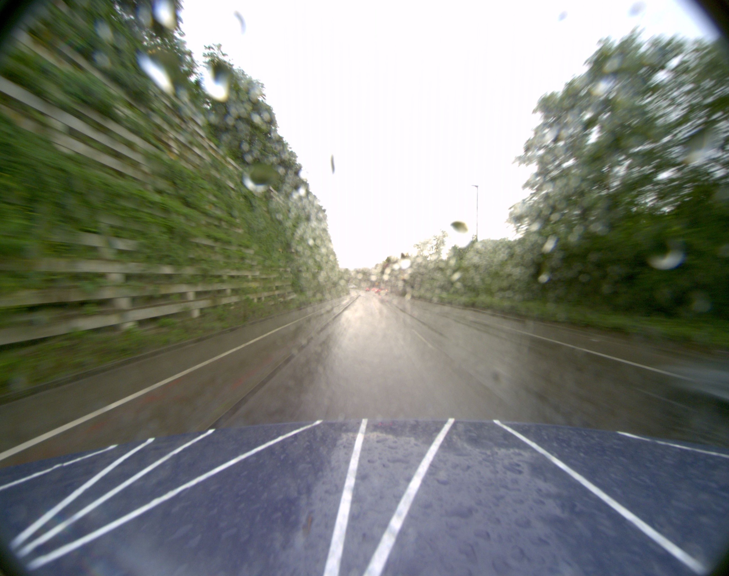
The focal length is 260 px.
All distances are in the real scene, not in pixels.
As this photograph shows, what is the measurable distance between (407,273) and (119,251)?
1763 inches

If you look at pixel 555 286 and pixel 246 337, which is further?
pixel 555 286

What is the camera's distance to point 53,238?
493 centimetres

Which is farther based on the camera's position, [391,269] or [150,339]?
[391,269]

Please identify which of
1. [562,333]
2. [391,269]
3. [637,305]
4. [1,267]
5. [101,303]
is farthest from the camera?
[391,269]

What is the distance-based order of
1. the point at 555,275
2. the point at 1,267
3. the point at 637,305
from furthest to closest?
the point at 555,275, the point at 637,305, the point at 1,267

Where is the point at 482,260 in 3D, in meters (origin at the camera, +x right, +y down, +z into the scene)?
(9.02, -2.38, 19.75)

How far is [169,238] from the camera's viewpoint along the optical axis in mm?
8024

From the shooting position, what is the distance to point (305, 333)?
8694 mm

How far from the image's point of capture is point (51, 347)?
4.66 meters

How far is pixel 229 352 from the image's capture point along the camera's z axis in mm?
6282

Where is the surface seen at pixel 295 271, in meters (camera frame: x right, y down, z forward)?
(-6.47, -1.77, 23.57)

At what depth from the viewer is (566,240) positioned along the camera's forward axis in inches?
288

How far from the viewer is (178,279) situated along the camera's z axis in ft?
26.5

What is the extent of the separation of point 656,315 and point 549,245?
354 centimetres

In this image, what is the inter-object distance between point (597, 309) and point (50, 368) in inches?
532

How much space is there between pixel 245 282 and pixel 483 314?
1194cm

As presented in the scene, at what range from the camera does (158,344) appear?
5.68 m

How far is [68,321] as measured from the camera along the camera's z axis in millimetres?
5025

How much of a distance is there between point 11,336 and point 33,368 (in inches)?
23.1

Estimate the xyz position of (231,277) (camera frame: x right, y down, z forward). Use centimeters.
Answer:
(-595, -58, 1137)

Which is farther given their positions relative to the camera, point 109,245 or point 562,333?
point 562,333

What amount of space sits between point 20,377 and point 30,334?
2.65 ft
